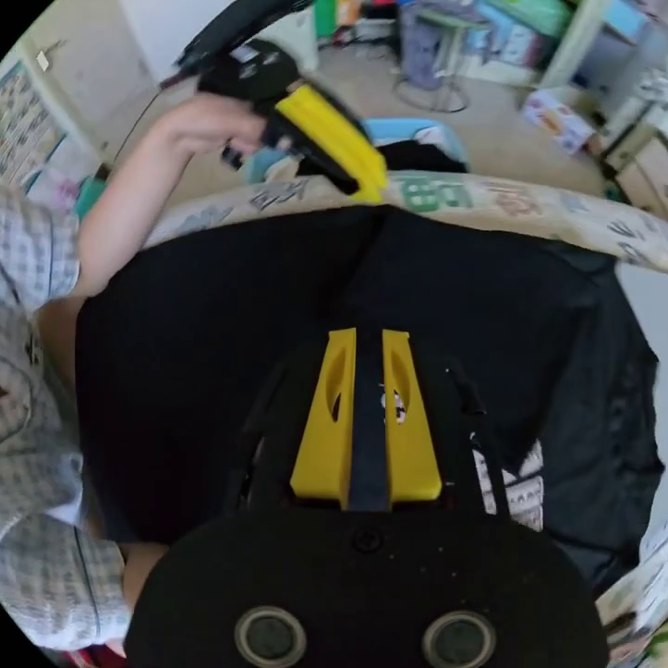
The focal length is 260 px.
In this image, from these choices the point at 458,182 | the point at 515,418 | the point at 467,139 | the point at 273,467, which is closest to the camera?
the point at 273,467

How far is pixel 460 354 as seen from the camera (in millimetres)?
244

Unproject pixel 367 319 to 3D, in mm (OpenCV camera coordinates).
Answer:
(32, -15, 254)

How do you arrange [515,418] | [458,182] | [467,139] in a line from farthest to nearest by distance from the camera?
[467,139]
[458,182]
[515,418]

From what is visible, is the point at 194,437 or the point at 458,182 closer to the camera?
the point at 194,437

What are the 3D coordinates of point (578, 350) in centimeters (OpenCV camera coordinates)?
(29.4, 1.8, 22.6)

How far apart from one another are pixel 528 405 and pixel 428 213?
256 millimetres

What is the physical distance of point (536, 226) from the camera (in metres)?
0.286

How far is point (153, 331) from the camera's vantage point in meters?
0.250

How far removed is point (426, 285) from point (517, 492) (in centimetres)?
25.0

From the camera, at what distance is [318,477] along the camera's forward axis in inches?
2.46

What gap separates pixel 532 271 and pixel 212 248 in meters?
0.382

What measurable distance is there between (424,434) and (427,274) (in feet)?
0.747

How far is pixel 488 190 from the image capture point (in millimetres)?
312

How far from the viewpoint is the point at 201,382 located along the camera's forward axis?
235mm

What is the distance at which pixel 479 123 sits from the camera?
3.257 ft

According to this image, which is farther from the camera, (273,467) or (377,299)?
(377,299)

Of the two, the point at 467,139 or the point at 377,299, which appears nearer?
the point at 377,299

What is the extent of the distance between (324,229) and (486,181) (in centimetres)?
27.3

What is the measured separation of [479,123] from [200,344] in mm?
1628

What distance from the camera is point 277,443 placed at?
2.84 inches

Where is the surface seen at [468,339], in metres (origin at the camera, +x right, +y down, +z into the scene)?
(0.139, 0.005, 0.246)

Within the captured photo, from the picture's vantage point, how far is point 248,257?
275 millimetres
